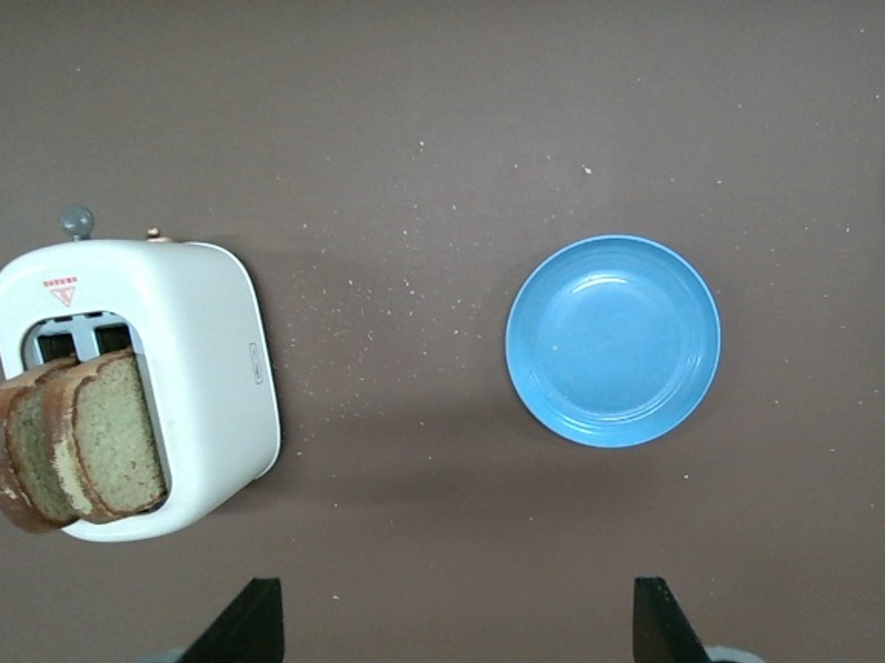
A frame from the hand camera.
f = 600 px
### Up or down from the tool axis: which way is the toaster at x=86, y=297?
Up

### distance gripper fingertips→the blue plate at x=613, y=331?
Roughly 42.9 centimetres

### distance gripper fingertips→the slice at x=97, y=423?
Roughly 32.6 centimetres

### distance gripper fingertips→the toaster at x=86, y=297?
Roughly 38.5 centimetres

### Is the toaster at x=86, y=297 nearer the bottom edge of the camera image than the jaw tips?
No

